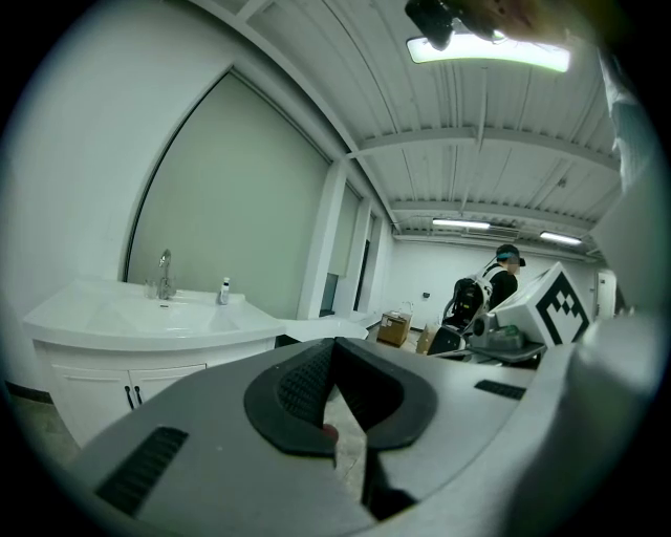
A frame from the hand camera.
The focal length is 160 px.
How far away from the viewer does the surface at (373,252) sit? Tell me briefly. Approximately 11.0 ft.
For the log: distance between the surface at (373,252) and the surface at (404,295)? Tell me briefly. They're about 5.6 ft apart.
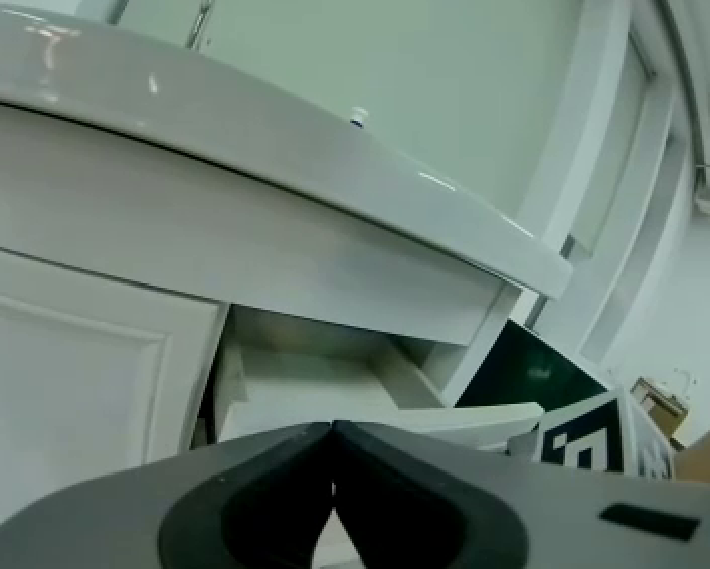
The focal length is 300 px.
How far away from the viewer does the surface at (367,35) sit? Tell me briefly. Approximately 2.3 ft.
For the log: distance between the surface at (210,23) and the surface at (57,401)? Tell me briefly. They're about 2.6 ft apart.
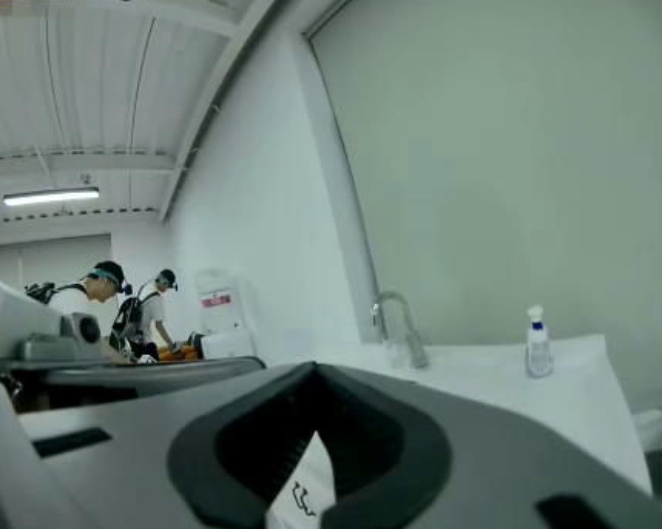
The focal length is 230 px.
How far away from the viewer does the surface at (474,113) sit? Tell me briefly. Approximately 2.0 ft.
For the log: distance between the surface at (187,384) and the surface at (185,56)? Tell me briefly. They're about 6.8 ft apart.
